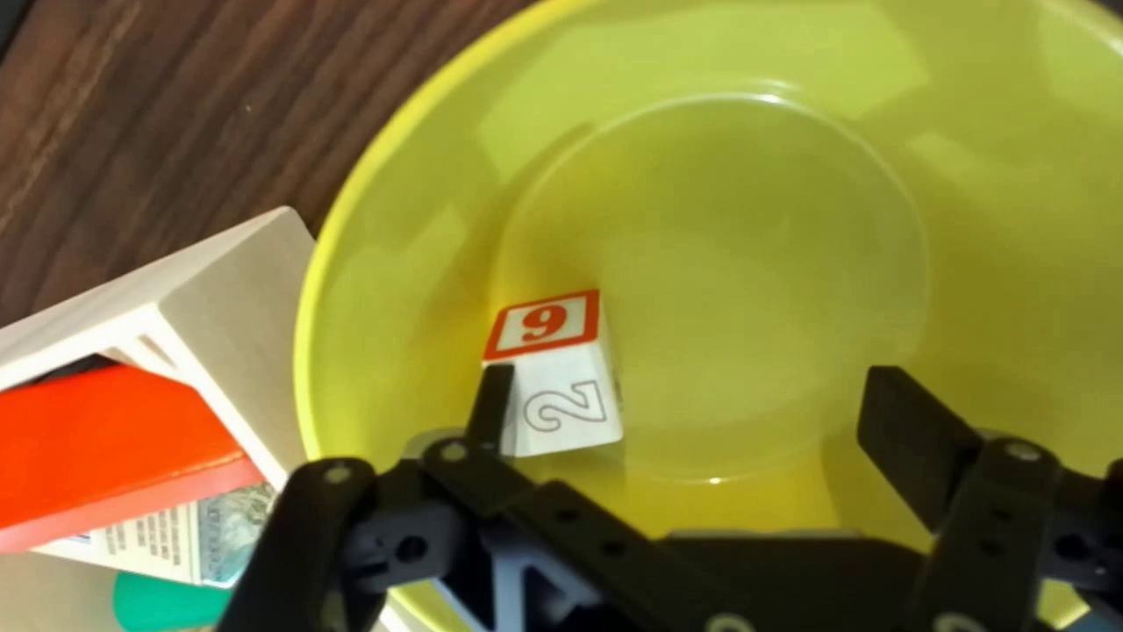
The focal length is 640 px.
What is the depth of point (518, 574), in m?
0.10
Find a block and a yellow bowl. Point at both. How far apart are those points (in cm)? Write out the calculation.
Block: pixel (547, 339), depth ~ 15.7 cm
Yellow bowl: pixel (817, 172), depth ~ 15.9 cm
Offset in the image plane ~ 7.8 cm
Depth offset = 15.9 - 15.7 = 0.2 cm
Distance = sqrt(offset in the image plane**2 + depth offset**2) = sqrt(7.8**2 + 0.2**2) = 7.8 cm
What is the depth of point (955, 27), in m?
0.10
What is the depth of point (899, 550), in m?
0.09
